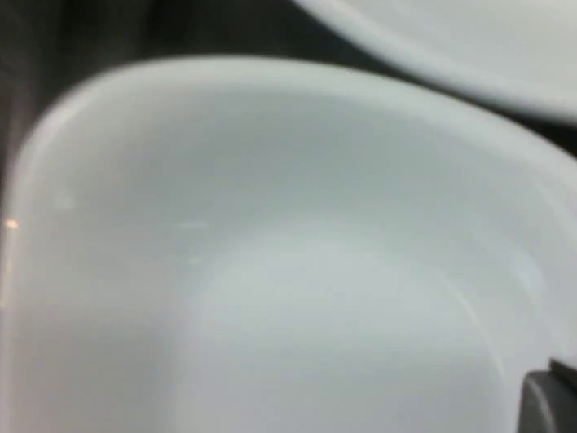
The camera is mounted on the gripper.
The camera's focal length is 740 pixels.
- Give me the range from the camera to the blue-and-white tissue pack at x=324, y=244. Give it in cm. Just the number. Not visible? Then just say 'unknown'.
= unknown
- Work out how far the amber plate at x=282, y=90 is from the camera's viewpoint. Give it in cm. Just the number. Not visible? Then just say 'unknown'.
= unknown
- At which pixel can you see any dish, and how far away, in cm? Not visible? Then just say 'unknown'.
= x=286, y=319, 14.5 centimeters
